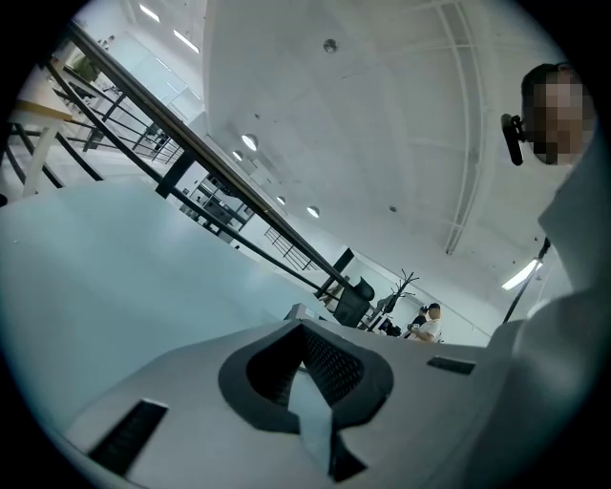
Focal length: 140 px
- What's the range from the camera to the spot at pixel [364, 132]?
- Relative to the camera, the spot at pixel [364, 132] sits at a depth of 7.3ft.
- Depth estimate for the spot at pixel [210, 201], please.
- Looking through the camera, the spot at pixel [210, 201] is about 18.5ft away.
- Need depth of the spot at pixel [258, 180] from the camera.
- From where the picture was taken, the spot at pixel [258, 180] is about 17.8ft away.
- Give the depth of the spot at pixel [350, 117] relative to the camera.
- The estimated depth of the spot at pixel [350, 117] from the camera is 7.0ft.
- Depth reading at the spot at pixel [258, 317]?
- From the look of it, the spot at pixel [258, 317] is 1.1ft from the camera.
